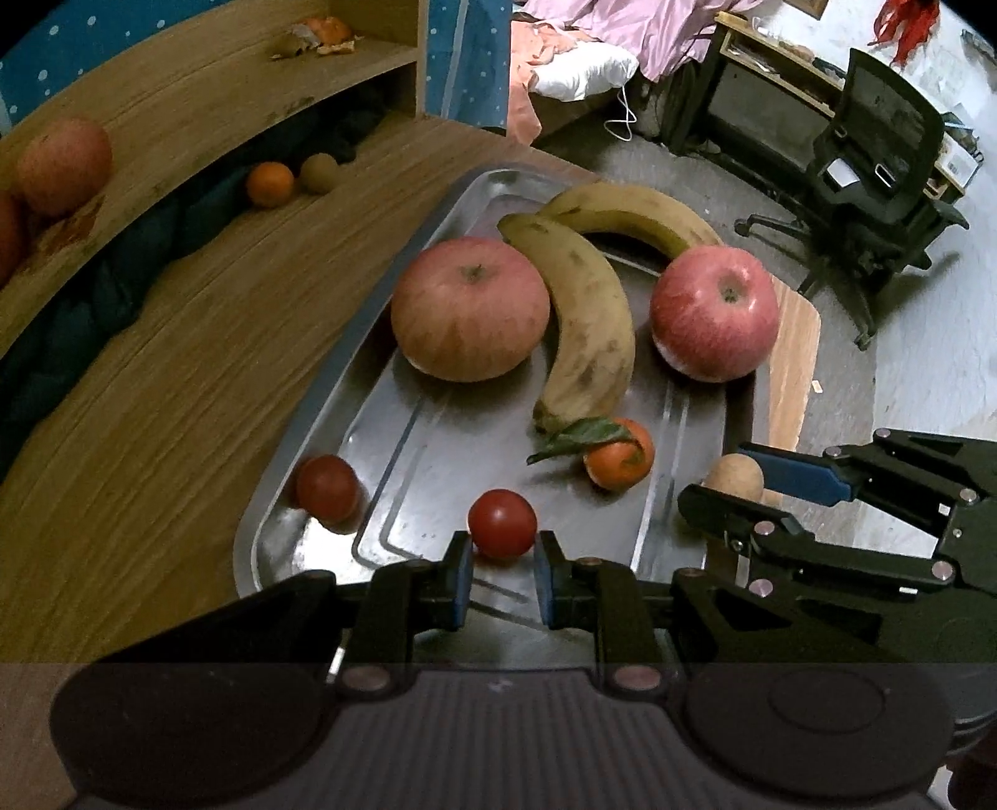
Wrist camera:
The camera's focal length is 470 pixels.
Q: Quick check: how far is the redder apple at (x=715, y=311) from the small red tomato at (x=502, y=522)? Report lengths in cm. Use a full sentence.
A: A straight line from the redder apple at (x=715, y=311) to the small red tomato at (x=502, y=522) would be 13.4 centimetres long.
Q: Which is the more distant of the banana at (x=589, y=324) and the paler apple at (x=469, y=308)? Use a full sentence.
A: Of the banana at (x=589, y=324) and the paler apple at (x=469, y=308), the more remote from the camera is the banana.
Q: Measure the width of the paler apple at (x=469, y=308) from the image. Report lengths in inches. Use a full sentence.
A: Width-wise, the paler apple at (x=469, y=308) comes in at 2.6 inches.
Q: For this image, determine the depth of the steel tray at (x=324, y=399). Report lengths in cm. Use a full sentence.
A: The steel tray at (x=324, y=399) has a depth from the camera of 18.9 centimetres.
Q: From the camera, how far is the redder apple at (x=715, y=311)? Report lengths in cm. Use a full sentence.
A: The z-distance from the camera to the redder apple at (x=715, y=311) is 19.2 centimetres.
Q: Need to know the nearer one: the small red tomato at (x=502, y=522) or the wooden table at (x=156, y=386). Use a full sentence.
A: Of the small red tomato at (x=502, y=522) and the wooden table at (x=156, y=386), the camera is closer to the small red tomato.
